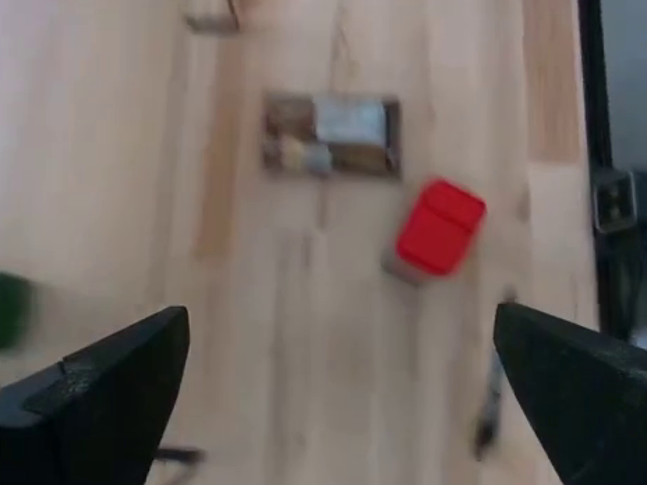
The camera's distance to the red boxy tin at x=439, y=227 comes out to 32.5 centimeters.
By my estimate, the point at x=630, y=50 is 45.4 centimeters from the camera.
The depth of the flat brown-orange packet at x=332, y=135 is 41.2 centimeters.
Of the point at x=211, y=20 and the point at x=339, y=371, the one with the larger depth is the point at x=211, y=20.
